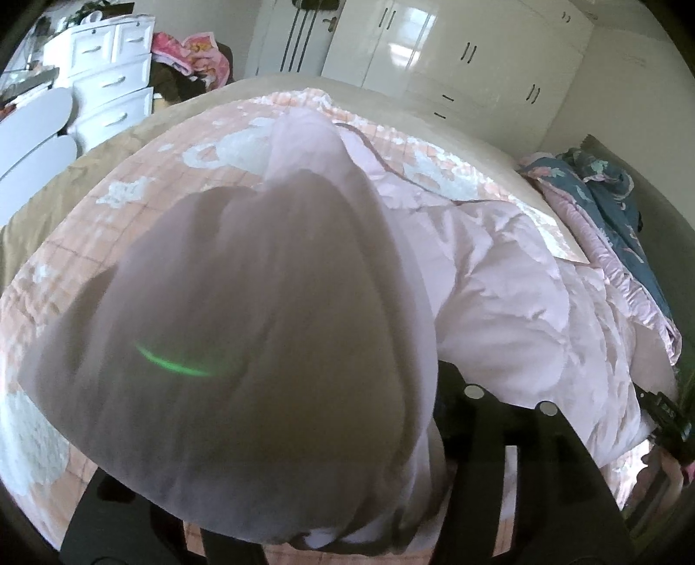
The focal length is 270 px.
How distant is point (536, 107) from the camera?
1.841m

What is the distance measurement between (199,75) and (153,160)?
5.182ft

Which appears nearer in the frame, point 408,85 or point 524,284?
point 524,284

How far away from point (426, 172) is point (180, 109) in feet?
1.909

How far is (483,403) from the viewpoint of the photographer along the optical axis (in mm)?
68

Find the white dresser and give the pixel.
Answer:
(109, 87)

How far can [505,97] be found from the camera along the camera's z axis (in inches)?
73.55

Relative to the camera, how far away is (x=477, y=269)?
0.515 feet

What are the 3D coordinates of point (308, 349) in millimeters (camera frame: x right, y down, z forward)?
(-13, 23, 83)

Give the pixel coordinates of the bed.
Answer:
(96, 244)

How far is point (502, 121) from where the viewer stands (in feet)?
6.762

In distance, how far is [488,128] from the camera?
2.160 m

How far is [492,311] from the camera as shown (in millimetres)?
134

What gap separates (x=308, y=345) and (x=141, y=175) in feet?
1.062

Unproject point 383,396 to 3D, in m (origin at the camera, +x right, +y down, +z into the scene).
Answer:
(0.011, 0.036, 0.074)

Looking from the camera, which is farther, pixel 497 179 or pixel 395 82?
pixel 395 82

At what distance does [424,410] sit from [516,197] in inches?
34.13

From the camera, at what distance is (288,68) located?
2.353m
